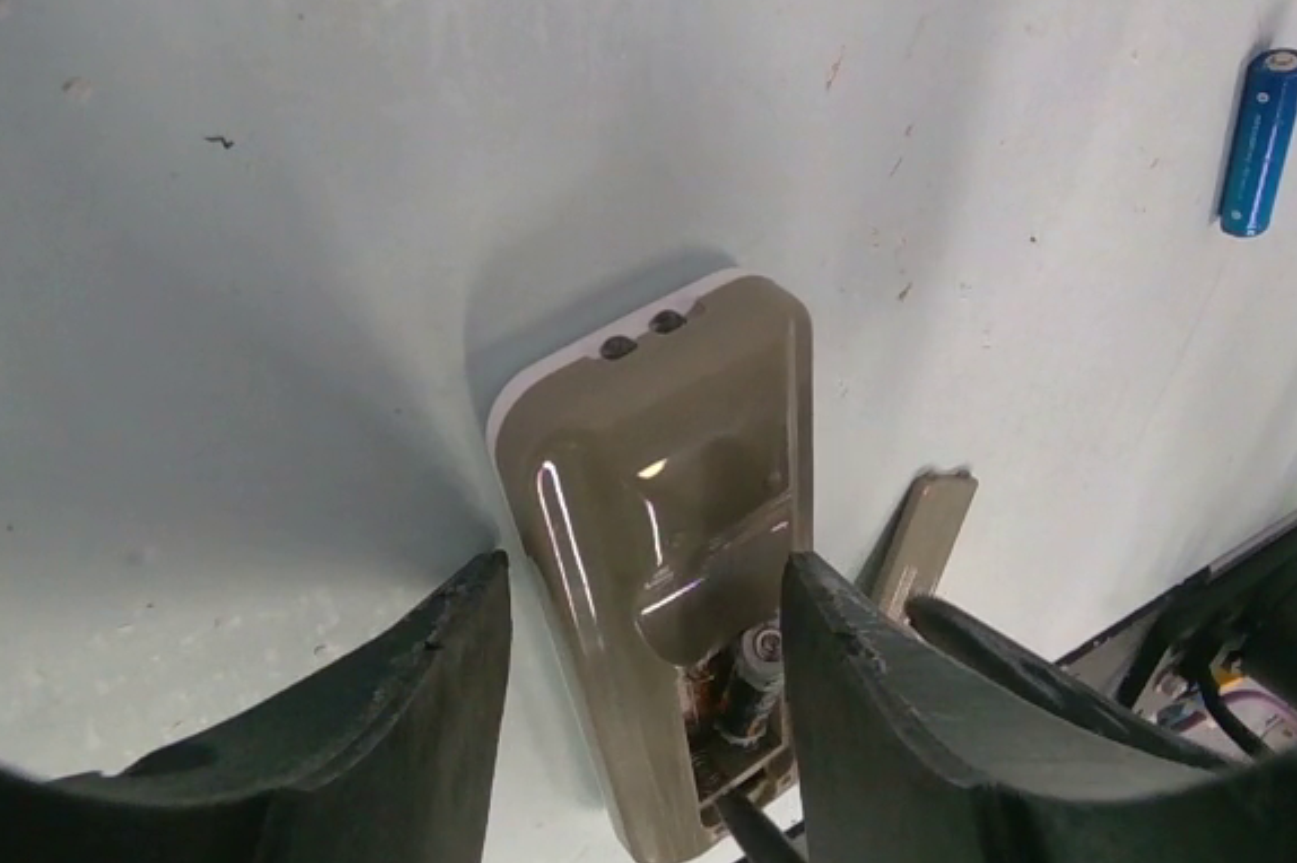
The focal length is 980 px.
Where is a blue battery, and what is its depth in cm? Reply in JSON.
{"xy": [1275, 73], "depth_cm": 19.8}
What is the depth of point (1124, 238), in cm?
21.1
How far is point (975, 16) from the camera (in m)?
0.15
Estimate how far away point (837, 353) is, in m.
0.17
